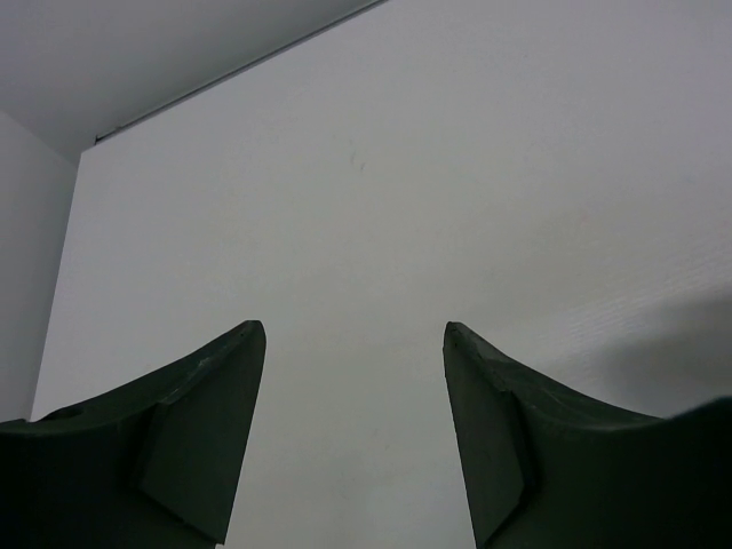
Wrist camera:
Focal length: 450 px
Seen from the camera, the point at (98, 445) lies at a depth of 6.1cm.
Seen from the camera, the point at (63, 39) lies at a depth of 54.0cm.
Seen from the camera, the point at (328, 150) lies at a depth of 42.5cm.
Seen from the camera, the point at (203, 391) lies at a depth of 9.8cm.
Seen from the camera, the point at (388, 44) lies at a depth of 47.3cm.
Seen from the camera, the point at (39, 39) lies at a depth of 53.5cm.
From the viewpoint of this photo, the point at (125, 55) is 56.7cm away.
